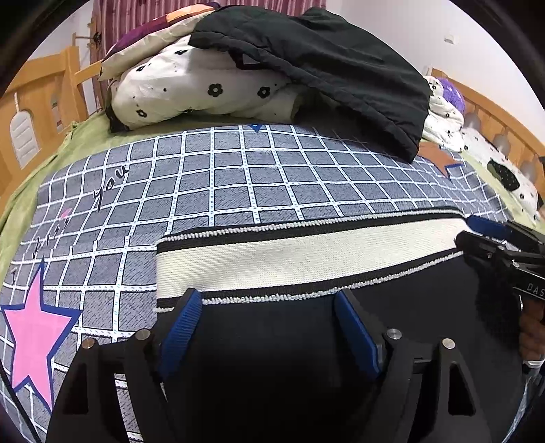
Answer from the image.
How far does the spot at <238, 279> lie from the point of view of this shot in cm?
11.7
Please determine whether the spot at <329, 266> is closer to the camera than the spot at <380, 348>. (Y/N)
N
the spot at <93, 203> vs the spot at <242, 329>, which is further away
spot at <93, 203>
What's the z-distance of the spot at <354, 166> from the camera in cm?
27.3
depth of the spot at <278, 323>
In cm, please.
10.5
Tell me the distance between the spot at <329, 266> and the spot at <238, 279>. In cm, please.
5.6
